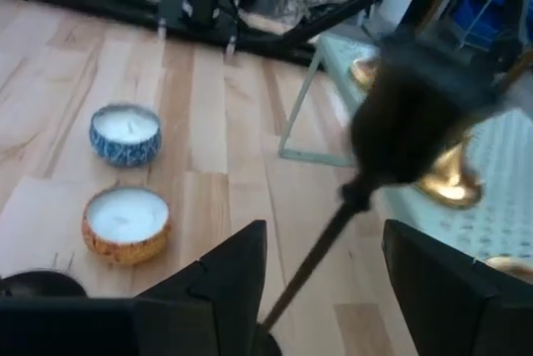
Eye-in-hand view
Give the along-axis distance from the fingertip plane to the gold holder at (450, 183).
1. 7.8 centimetres 2. 4.3 centimetres
-> 1
What direction, left or right, puts the gripper in line with the gold holder at (450, 183)?
1. right 2. left
-> 1
